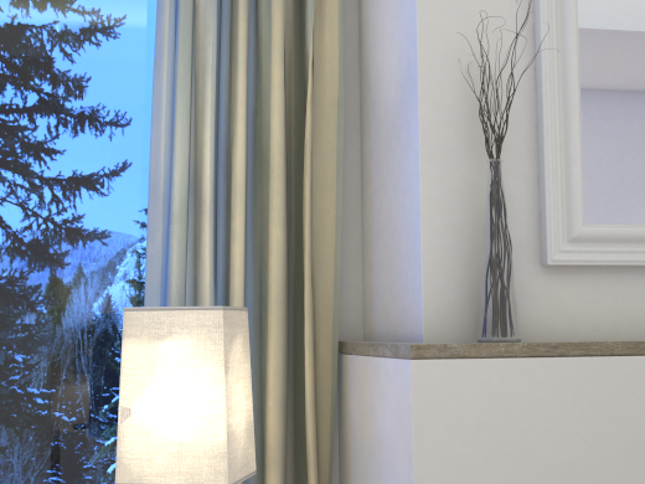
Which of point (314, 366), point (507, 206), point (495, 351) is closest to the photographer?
point (495, 351)

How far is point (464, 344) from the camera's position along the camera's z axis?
6.63 ft

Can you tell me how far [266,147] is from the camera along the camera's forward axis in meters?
2.37

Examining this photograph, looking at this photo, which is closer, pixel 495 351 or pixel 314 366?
pixel 495 351

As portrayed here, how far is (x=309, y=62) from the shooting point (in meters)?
2.39

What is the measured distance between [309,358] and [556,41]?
0.82 metres

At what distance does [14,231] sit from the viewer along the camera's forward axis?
2.37m

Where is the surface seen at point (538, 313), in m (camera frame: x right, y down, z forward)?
(0.42, 0.14, 2.17)

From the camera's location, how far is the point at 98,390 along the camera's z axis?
94.3 inches

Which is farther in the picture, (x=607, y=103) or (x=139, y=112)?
(x=139, y=112)

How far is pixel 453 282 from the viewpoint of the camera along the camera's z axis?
83.9 inches

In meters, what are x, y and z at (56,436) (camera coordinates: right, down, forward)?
(-0.58, 0.42, 2.36)

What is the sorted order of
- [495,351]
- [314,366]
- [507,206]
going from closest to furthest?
1. [495,351]
2. [507,206]
3. [314,366]

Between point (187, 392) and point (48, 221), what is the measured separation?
0.66 m

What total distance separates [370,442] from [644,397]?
537mm

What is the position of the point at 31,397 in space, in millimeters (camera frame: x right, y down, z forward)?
(-630, 337, 2357)

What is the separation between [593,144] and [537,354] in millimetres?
458

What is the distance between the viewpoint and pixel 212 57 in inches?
92.2

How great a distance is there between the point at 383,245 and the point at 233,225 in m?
0.32

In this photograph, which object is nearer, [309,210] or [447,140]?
[447,140]

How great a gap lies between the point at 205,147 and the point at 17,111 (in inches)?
17.2

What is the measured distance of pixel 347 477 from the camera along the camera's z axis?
2.37 metres

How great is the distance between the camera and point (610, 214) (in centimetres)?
222
